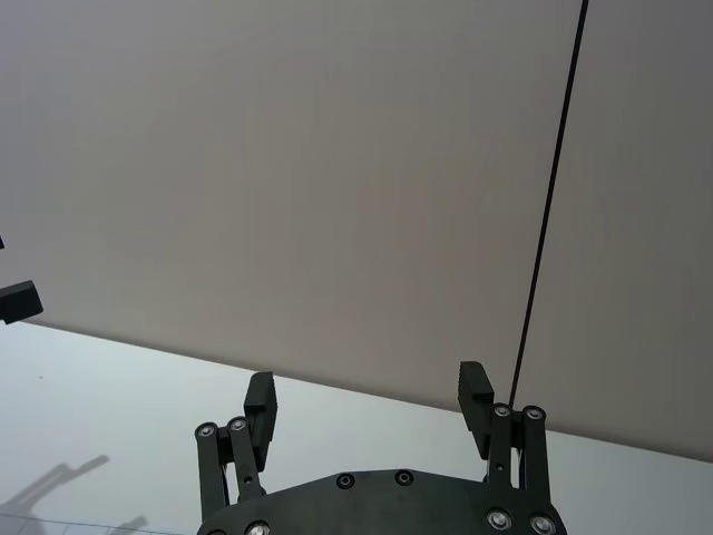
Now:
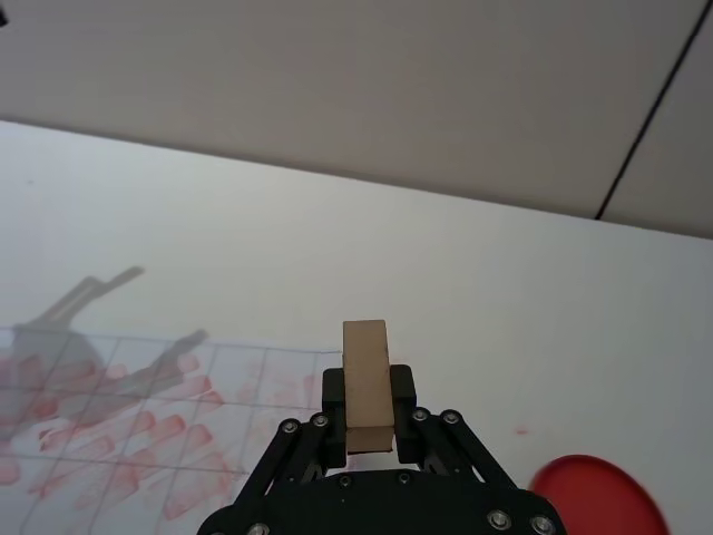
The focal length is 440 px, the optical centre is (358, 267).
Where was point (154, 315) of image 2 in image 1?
[107, 502]
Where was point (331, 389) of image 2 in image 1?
on the gripper
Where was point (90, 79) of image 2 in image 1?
[112, 296]
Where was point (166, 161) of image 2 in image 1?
[154, 363]
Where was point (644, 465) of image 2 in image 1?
out of view
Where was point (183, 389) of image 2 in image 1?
out of view
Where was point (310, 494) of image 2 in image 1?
on the gripper
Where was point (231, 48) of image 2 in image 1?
[218, 280]
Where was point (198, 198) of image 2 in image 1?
[171, 397]
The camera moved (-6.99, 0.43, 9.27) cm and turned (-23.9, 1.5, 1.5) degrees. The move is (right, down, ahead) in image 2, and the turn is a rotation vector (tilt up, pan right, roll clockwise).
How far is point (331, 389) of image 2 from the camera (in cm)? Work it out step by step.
Same point in image 1: it moves with the camera, so can't triangulate
Depth ≈ 15.8 cm
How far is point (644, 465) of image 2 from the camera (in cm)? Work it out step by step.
Same point in image 1: out of view, so can't triangulate
Depth ≈ 25.9 cm
